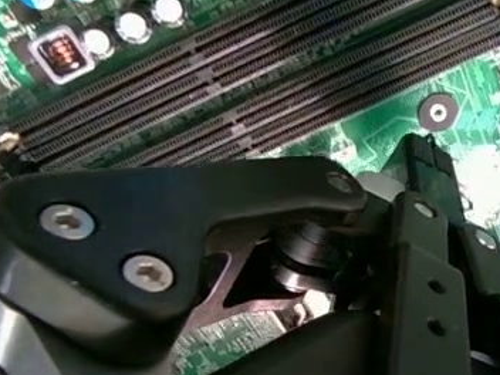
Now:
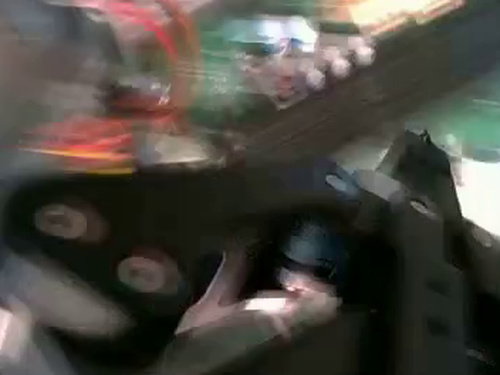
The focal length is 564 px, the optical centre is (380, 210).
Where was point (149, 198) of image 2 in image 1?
on the gripper
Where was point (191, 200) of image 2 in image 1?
on the gripper
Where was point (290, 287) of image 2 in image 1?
moved
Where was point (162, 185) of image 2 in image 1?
on the gripper
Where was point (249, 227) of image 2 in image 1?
on the gripper
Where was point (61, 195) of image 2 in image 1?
on the gripper
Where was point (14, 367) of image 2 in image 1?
on the gripper
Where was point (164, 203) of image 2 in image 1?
on the gripper
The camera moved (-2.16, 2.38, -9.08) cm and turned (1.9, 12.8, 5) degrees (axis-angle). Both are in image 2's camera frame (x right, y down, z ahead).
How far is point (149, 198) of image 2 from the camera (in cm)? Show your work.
Same point in image 1: it moves with the camera, so can't triangulate
Estimated depth ≈ 8.5 cm
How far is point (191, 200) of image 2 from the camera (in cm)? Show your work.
Same point in image 1: it moves with the camera, so can't triangulate
Estimated depth ≈ 8.9 cm
